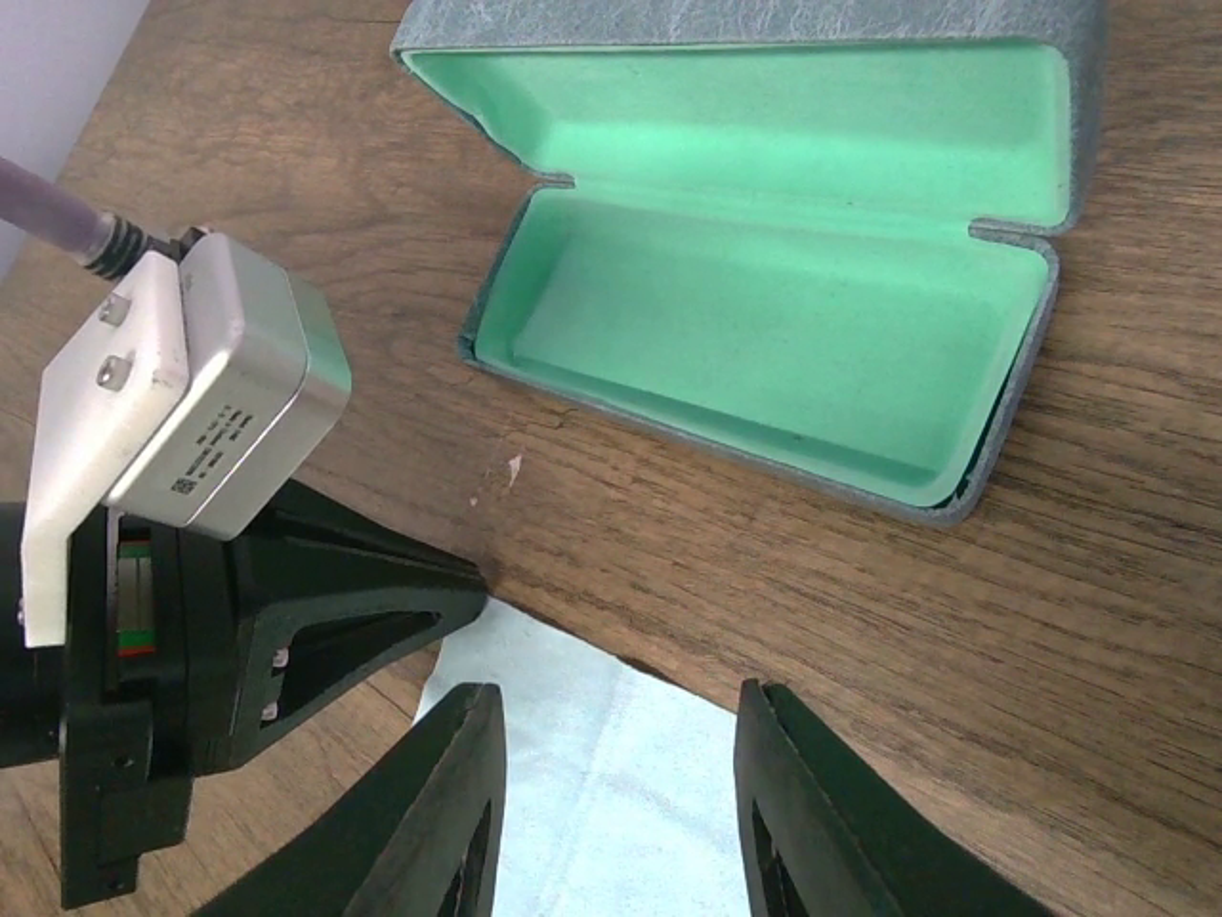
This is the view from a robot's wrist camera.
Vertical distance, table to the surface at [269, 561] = 77 mm
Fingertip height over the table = 93 mm
